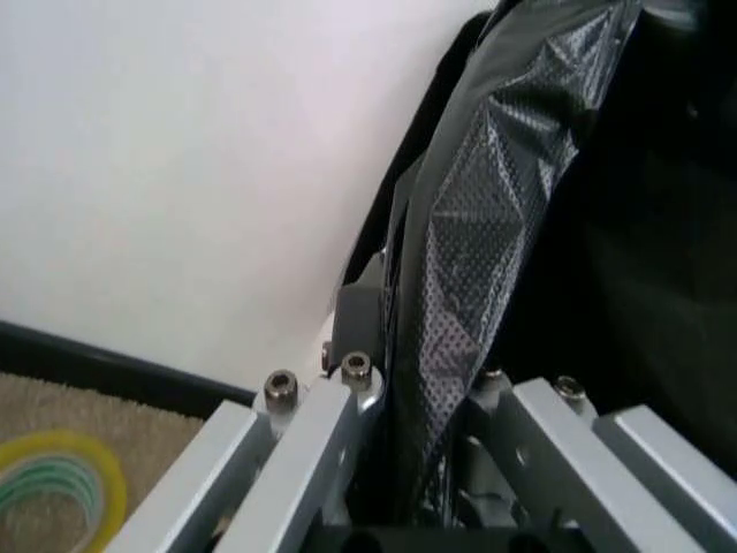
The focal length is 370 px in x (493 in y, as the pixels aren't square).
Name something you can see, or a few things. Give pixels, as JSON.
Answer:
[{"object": "garbage bag", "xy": [507, 230]}]

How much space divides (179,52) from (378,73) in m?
0.178

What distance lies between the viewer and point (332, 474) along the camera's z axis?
0.076m

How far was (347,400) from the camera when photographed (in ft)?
0.274

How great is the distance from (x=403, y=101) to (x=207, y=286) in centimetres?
26.0

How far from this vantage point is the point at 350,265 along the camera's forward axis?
444 millimetres

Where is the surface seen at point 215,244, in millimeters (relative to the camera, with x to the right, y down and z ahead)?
(-160, -26, 397)

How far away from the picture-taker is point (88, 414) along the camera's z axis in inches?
16.19

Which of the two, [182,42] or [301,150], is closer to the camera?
[182,42]

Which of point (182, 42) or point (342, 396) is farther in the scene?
point (182, 42)

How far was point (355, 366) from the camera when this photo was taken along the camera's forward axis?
9.7 cm

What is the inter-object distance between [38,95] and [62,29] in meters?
0.048

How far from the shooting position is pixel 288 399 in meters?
0.090

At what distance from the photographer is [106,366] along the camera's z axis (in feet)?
1.373

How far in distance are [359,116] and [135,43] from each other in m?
0.199

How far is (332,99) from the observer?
1.190 ft

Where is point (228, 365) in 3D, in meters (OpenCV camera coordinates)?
(-0.173, 0.083, 0.469)

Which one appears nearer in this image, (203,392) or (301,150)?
(301,150)
